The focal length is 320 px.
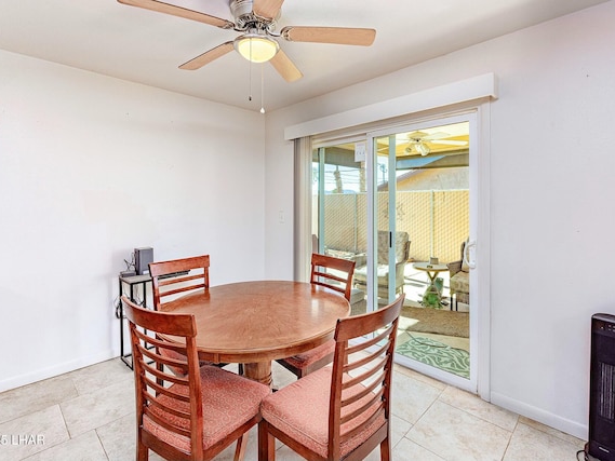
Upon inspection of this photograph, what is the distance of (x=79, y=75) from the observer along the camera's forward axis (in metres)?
2.66

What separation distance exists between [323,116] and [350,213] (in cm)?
101

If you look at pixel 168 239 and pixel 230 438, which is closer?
pixel 230 438

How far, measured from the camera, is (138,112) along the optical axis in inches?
117

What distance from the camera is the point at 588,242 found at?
71.1 inches

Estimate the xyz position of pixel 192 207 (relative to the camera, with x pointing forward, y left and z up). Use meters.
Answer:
(3.37, 1.18, 0.23)

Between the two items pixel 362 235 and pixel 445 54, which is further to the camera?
pixel 362 235

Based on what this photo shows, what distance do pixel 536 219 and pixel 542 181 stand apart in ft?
0.76

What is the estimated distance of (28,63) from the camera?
244 cm

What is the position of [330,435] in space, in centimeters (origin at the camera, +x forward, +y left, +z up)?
(118, -8, -75)

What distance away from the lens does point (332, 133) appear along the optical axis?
3215 mm

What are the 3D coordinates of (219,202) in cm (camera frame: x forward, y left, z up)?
(357, 95, 31)

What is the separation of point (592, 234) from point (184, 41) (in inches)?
109

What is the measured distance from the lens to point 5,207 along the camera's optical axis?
2.39 meters

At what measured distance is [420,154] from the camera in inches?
103

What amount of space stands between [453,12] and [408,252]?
1730 millimetres

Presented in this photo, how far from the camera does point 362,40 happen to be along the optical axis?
64.9 inches

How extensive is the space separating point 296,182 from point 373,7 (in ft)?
6.32

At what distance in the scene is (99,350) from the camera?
285 cm

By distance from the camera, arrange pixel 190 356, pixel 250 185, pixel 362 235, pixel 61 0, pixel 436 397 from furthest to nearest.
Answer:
pixel 250 185 > pixel 362 235 > pixel 436 397 > pixel 61 0 > pixel 190 356

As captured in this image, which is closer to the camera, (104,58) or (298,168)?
(104,58)

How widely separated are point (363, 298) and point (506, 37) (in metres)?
2.34

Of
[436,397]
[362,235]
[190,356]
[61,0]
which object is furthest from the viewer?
[362,235]
